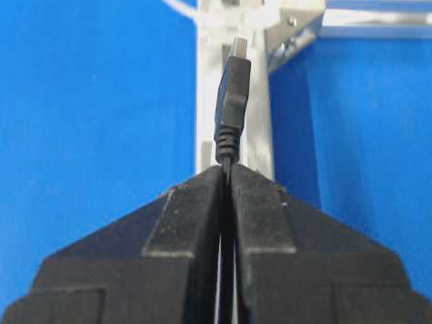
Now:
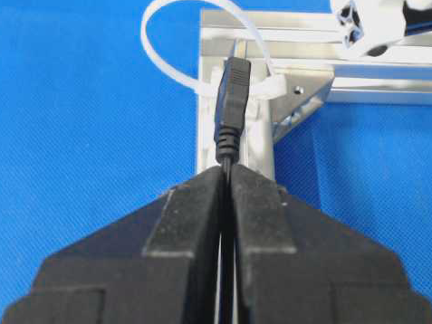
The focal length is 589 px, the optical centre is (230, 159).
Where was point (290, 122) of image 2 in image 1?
[284, 54]
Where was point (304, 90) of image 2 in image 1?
[297, 21]
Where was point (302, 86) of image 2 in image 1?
[296, 17]
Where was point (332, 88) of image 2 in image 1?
[324, 22]
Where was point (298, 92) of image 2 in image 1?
[292, 24]
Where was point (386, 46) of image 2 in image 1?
out of view
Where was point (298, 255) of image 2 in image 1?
on the gripper
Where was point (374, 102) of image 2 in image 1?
[365, 37]
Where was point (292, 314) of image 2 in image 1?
on the gripper
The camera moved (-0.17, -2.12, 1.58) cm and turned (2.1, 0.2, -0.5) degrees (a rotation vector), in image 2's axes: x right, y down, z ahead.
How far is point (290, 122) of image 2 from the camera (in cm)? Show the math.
Same point in image 1: (284, 54)
Lens distortion: small
Without the rotation = (284, 54) rotated by (-2.1, -0.2, 0.5) degrees = (282, 77)
Shift in y = 77 - 122 = -45 px
Pixels from centre = 77 - 159 = -82 px
Depth = (focal length × move down - pixels from centre × move ahead) / shift = (589 × (-2.12) - (-82) × 1.58) / (-45) = (-1248.68 - (-129.56)) / (-45) = -1119.12 / (-45) = 24.9 cm
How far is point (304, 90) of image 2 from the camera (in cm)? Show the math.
Same point in image 1: (297, 21)
Lens distortion: small
Without the rotation = (297, 21) rotated by (-2.1, -0.2, 0.5) degrees = (295, 44)
Shift in y = 44 - 90 = -46 px
Pixels from centre = 44 - 159 = -115 px
Depth = (focal length × move down - pixels from centre × move ahead) / shift = (589 × (-2.12) - (-115) × 1.58) / (-46) = (-1248.68 - (-181.7)) / (-46) = -1066.98 / (-46) = 23.2 cm
